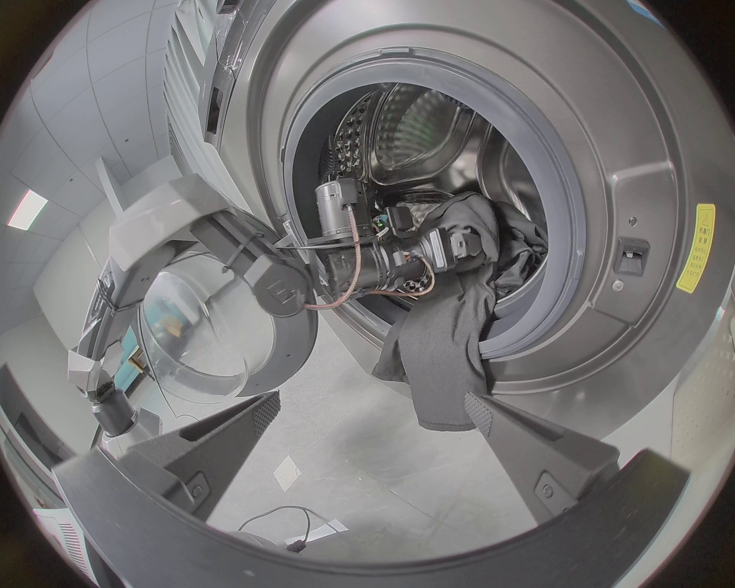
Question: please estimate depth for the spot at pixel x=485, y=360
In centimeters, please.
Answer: Around 21.0 centimeters.

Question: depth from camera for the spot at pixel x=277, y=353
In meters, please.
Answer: It's about 0.365 meters away.

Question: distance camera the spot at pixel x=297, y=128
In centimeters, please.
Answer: About 14.6 centimeters.

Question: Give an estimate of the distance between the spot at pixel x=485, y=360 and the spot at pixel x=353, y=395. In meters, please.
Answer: roughly 0.508 meters

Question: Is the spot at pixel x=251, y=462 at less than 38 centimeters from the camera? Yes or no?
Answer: No.

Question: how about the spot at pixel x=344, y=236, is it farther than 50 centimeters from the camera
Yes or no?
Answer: No.

